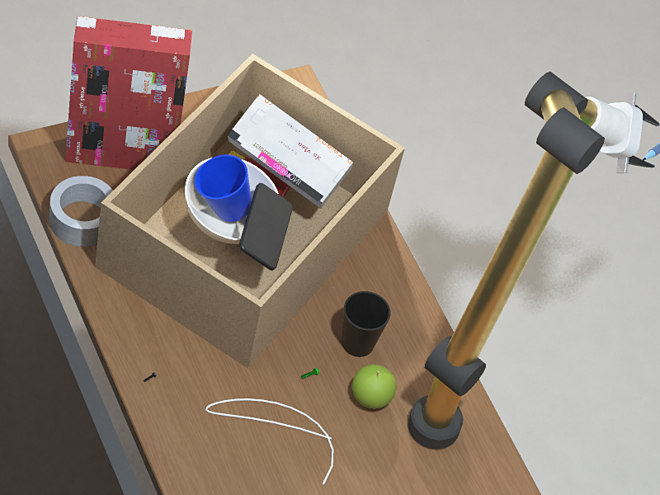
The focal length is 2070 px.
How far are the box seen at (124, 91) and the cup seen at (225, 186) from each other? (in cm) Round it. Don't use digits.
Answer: twenty-two centimetres
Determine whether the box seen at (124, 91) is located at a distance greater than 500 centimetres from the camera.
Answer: no
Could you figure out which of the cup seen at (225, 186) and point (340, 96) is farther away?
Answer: point (340, 96)
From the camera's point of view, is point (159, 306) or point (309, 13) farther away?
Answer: point (309, 13)
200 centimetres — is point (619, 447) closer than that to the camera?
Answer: no
